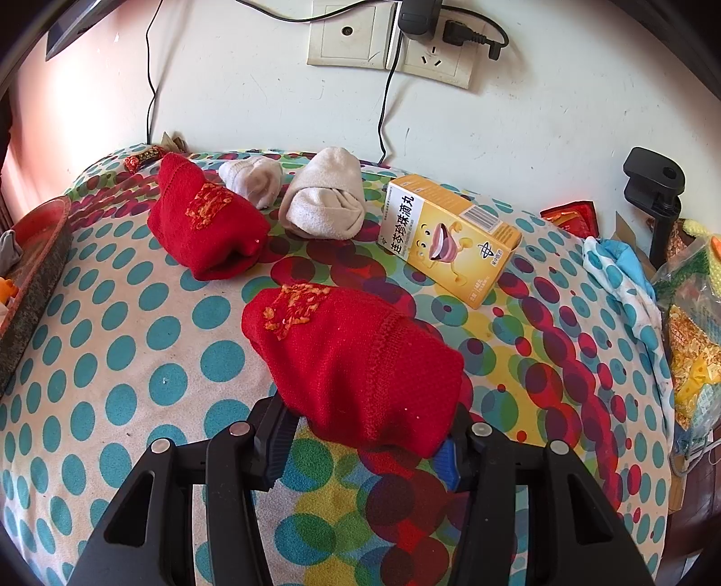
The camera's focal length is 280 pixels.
foreground pick, the rolled red sock seen at x=356, y=360 vs the yellow medicine box seen at x=446, y=239 - the rolled red sock
measured depth of pixel x=516, y=109 - 19.6 cm
depth at the spotted cloth seen at x=134, y=315 - 13.5 cm
distance from camera to pixel x=334, y=264 - 17.9 cm
3D distance between the yellow medicine box seen at x=446, y=239 and the spotted cloth seen at x=134, y=315 - 20.1 cm
line length pixel x=516, y=109 to the rolled red sock seen at x=356, y=360 - 29.4 cm
